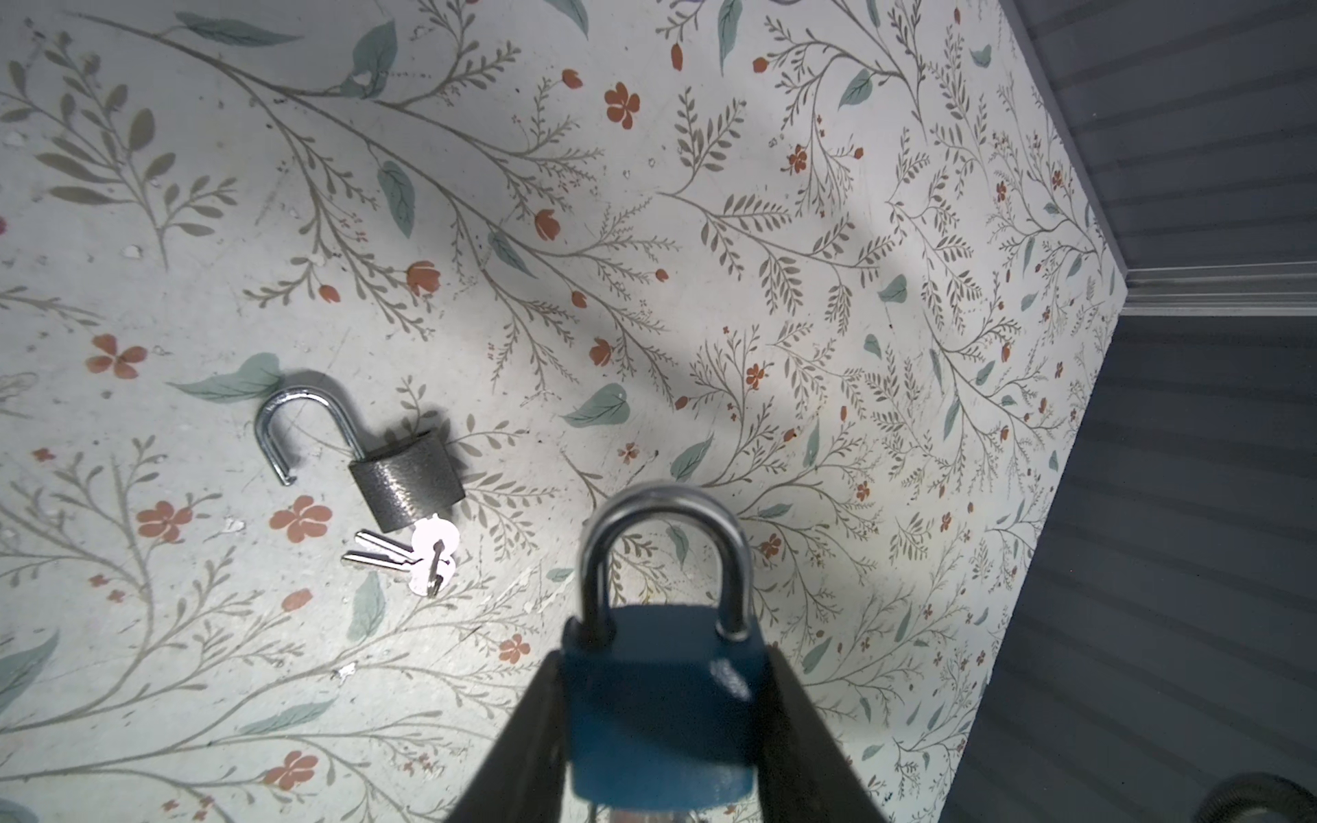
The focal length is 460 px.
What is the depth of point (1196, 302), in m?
0.521
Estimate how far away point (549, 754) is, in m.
0.077
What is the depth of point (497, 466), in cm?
20.1
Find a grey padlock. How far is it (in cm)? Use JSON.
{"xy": [409, 484], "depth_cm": 17.3}
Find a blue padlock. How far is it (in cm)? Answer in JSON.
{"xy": [665, 670], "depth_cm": 7.8}
